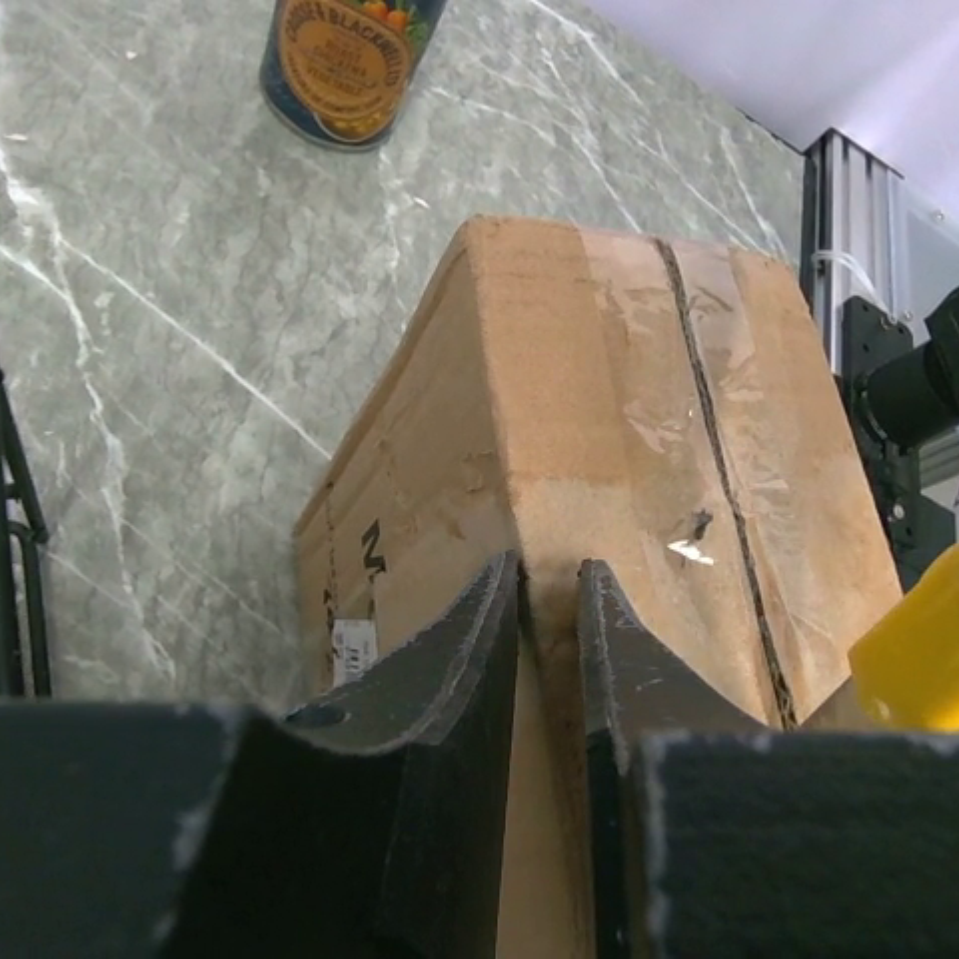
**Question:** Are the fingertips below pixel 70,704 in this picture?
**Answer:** no

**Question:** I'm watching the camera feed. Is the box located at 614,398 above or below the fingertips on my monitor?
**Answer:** above

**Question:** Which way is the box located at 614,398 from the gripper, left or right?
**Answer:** right

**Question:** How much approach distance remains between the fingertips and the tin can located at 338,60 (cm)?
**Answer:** around 31 cm

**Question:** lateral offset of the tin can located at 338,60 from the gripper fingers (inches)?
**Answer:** left 5 in

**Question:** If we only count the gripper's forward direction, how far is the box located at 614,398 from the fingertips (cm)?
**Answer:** around 4 cm

